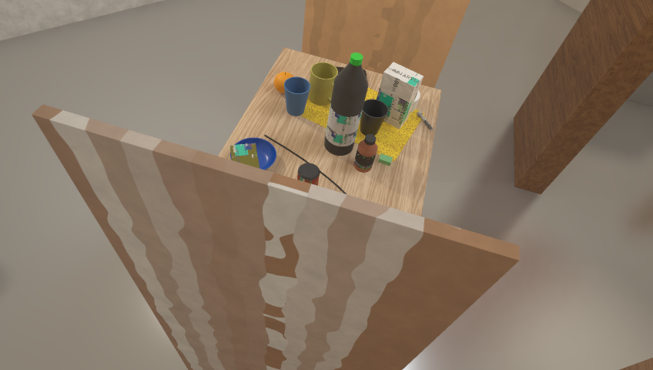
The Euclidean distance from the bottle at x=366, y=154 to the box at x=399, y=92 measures 0.24 meters.
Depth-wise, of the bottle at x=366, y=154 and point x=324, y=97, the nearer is the bottle at x=366, y=154.
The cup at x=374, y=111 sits 1.26 meters from the camera.
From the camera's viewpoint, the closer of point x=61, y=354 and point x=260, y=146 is point x=260, y=146.
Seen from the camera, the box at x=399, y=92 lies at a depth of 1.20 meters.
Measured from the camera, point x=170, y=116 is 2.40 meters away.
